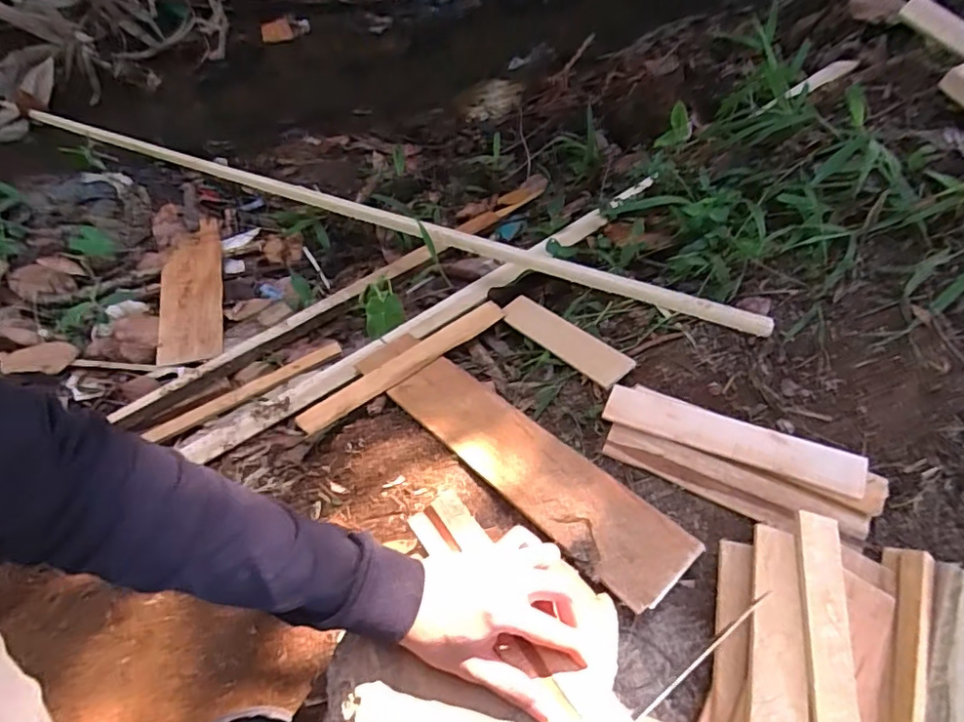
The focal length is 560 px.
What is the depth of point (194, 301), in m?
1.022
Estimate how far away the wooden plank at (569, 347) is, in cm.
83.7
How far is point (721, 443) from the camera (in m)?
0.655
